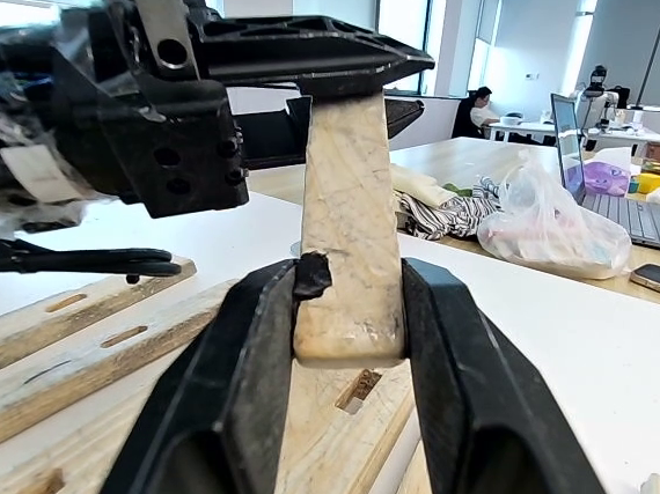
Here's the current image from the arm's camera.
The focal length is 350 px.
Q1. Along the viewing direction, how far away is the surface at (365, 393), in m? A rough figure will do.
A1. 0.21m.

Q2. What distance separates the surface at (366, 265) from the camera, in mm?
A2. 96mm.

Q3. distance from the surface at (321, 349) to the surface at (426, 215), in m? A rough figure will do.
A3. 0.49m.

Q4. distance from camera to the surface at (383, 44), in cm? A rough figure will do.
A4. 13cm.

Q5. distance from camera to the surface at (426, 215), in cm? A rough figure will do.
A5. 55cm.

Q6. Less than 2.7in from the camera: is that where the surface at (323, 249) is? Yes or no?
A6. No.

